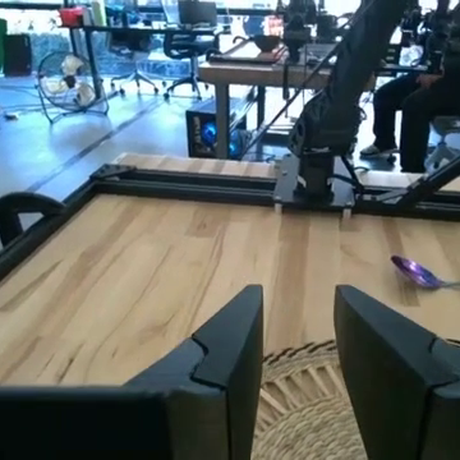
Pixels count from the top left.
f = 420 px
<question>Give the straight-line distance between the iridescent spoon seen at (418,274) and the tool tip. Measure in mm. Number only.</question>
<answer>432</answer>
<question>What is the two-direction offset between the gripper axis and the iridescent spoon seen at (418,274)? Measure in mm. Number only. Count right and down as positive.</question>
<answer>[177, 162]</answer>
